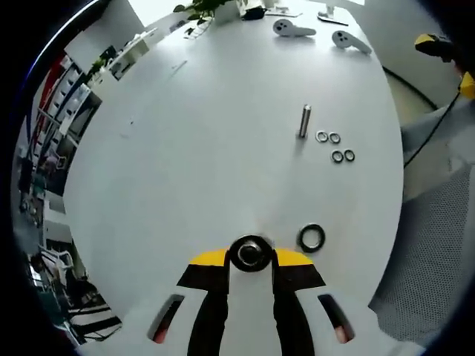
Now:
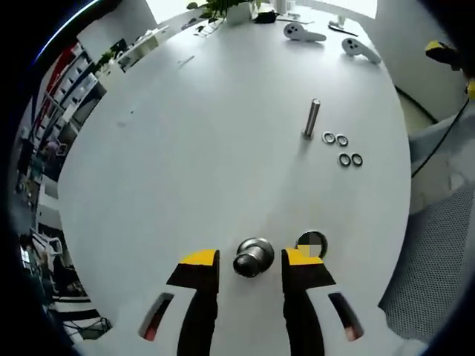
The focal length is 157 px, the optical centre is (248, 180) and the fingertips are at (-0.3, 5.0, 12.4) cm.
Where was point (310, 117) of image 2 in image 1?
[303, 121]
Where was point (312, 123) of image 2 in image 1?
[305, 126]
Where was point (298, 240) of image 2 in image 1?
[298, 233]
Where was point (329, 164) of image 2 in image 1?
[322, 161]
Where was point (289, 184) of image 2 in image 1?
[288, 183]
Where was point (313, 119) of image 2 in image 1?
[306, 122]
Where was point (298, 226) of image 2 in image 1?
[298, 221]
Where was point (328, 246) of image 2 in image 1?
[325, 238]
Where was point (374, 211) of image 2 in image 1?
[366, 203]
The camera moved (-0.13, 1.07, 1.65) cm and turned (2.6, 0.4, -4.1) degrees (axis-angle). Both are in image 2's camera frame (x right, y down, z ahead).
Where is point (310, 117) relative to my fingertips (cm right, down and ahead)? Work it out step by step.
Same point in image 1: (303, 121)
Lens distortion: too large to triangulate
Estimated depth: about 15.5 cm
Right of the camera: about 6.9 cm
Down from the camera: about -7.0 cm
From the fingertips = (right, down, depth) - fingertips = (6.9, -7.0, 15.5) - (-0.3, 5.0, 12.4) = (7.2, -12.0, 3.1) cm
Between the fingers? no
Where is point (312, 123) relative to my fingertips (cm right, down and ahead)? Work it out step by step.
Same point in image 1: (305, 126)
Lens distortion: too large to triangulate
Estimated depth: about 16.2 cm
Right of the camera: about 7.4 cm
Down from the camera: about -6.6 cm
From the fingertips = (right, down, depth) - fingertips = (7.4, -6.6, 16.2) - (-0.3, 5.0, 12.4) = (7.7, -11.6, 3.8) cm
Between the fingers? no
